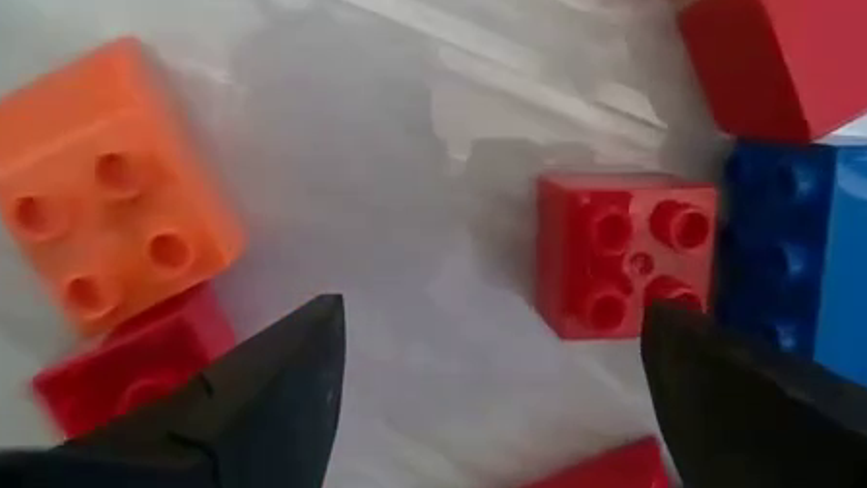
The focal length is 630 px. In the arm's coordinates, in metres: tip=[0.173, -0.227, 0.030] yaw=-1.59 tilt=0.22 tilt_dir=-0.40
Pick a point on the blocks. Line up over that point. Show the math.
Blocks: pixel (103, 175)
Where the gripper would land: (468, 277)
Error right in the image ≈ -0.069 m
Error up in the image ≈ 0.026 m
Image right, in the arm's axes = (cos(yaw), sin(yaw)) = (cos(-1.59), sin(-1.59)) = (-0.019, -1.000)
Image up, in the arm's axes = (-sin(yaw), cos(yaw)) = (1.000, -0.019)
Move = error right * image right + error up * image up = -0.069 * (-0.019, -1.000) + 0.026 * (1.000, -0.019) = (0.027, 0.069) m
Goal = tip + move = (0.173, -0.227) + (0.027, 0.069) = (0.200, -0.158) m
Distance to move = sqrt(0.027^2 + 0.069^2) = 0.074 m
Lined up before moving (within 0.02 m)? 0.074 >= 0.02, so no
